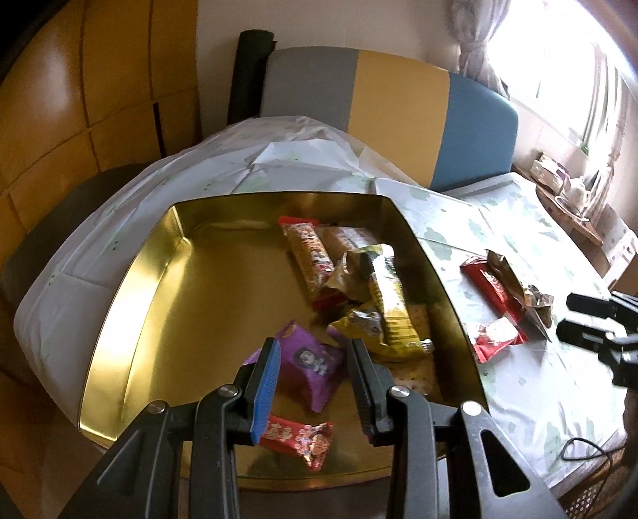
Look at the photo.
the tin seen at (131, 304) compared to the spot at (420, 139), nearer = The tin seen at (131, 304).
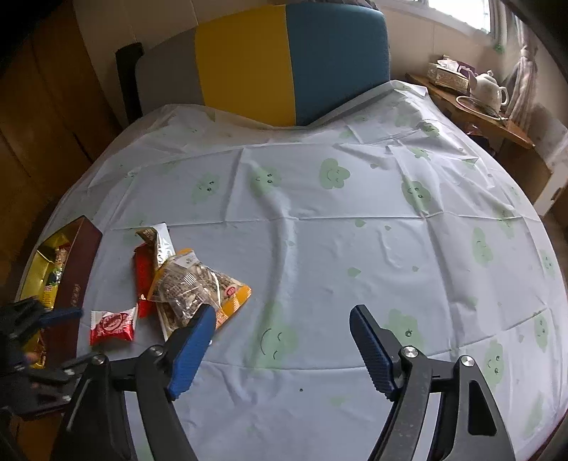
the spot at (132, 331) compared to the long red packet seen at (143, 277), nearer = The spot at (132, 331).
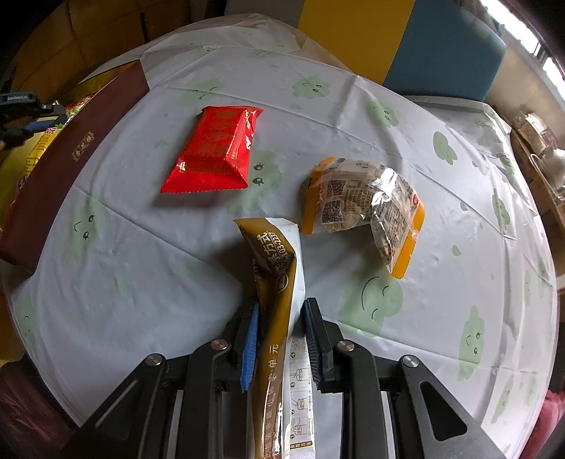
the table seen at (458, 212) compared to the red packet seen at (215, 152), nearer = The red packet.
